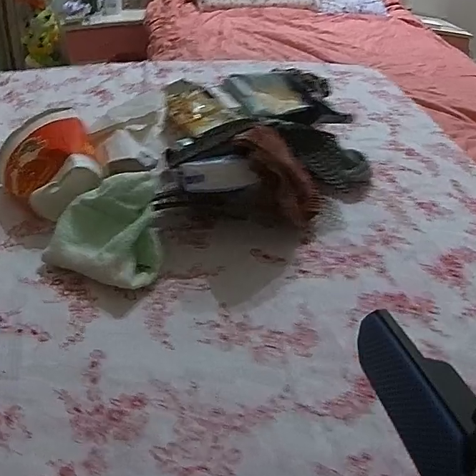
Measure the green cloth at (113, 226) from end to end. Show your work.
True size ≈ 7.6 cm
Edge pixels: (95, 280), (132, 173)
Apparent size = √((132 - 95)² + (280 - 173)²) = 113 px
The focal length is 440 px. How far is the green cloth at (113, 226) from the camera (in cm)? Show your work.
Depth = focal length · true size / apparent size = 440 · 7.6 / 113 = 29.6 cm
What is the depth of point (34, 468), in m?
0.18
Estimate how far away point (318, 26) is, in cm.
188.0
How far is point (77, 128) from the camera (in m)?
0.36
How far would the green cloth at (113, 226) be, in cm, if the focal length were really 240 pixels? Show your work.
Depth = focal length · true size / apparent size = 240 · 7.6 / 113 = 16.1 cm
